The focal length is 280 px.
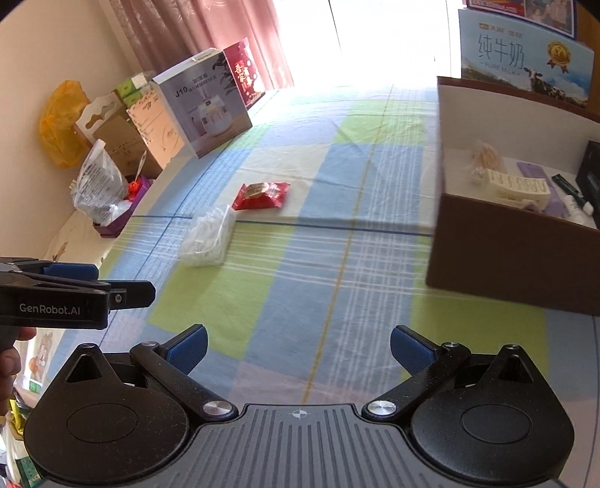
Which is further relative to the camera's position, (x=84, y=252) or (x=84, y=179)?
(x=84, y=252)

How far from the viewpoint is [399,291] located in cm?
26.3

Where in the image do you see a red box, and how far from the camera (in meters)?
(244, 77), 0.553 meters

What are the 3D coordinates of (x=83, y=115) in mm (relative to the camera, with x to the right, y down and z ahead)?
(-1109, -741, 978)

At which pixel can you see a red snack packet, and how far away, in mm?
(261, 195), 360 mm

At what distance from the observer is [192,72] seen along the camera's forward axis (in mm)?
396

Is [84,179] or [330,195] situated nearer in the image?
[330,195]

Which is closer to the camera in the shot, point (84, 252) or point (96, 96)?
point (84, 252)

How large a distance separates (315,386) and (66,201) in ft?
5.962

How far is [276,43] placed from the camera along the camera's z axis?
45.11 inches

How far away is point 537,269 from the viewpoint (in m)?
0.167

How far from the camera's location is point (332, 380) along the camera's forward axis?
0.750ft

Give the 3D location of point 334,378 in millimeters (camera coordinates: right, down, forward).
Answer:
(31, 104, 229)

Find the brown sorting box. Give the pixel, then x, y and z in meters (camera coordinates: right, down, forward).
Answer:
[510, 259], at (0.166, 0.000, 0.175)

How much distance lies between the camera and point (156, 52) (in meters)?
1.314

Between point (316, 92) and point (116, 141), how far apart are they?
0.958 metres

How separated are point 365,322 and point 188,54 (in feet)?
5.916

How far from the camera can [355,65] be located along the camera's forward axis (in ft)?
4.518

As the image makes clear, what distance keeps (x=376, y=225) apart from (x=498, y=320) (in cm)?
17.3

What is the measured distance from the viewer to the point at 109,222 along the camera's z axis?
3.053 ft
